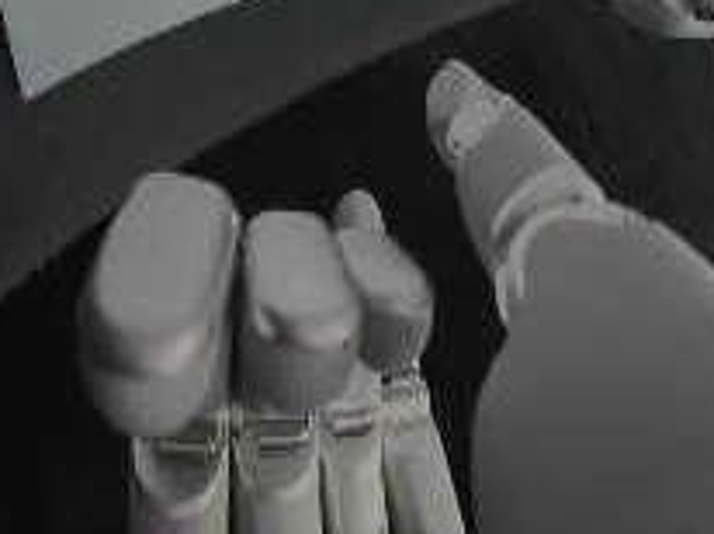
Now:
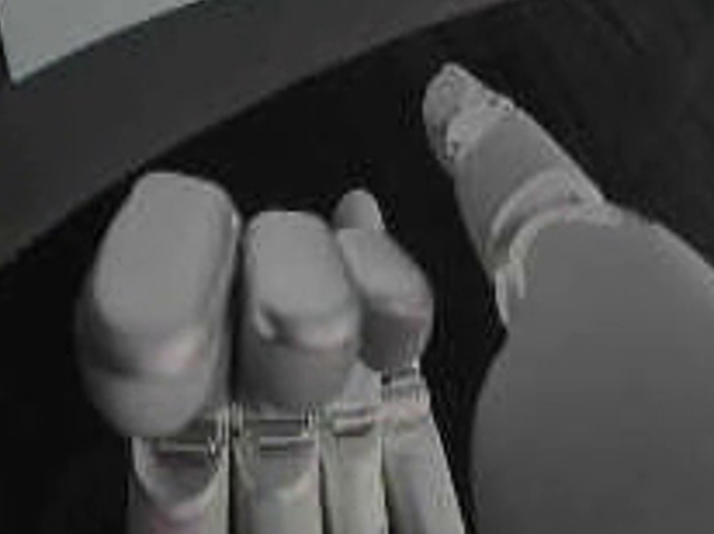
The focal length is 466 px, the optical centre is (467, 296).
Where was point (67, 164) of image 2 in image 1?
[80, 182]
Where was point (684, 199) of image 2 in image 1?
[692, 195]
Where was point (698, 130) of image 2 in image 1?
[704, 125]
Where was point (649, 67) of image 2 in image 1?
[656, 63]
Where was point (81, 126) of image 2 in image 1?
[94, 142]
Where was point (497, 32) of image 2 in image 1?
[507, 32]
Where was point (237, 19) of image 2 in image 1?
[257, 26]
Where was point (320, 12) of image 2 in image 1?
[340, 17]
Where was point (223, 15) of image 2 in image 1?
[243, 23]
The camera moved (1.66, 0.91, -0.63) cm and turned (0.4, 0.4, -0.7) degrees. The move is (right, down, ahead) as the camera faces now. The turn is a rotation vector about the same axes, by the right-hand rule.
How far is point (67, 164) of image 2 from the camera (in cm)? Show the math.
Match in image 1: (80, 182)
Lens distortion: too large to triangulate
Depth ≈ 19.6 cm
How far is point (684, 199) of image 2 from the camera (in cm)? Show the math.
Match in image 1: (692, 195)
Lens distortion: too large to triangulate
Depth ≈ 133.1 cm
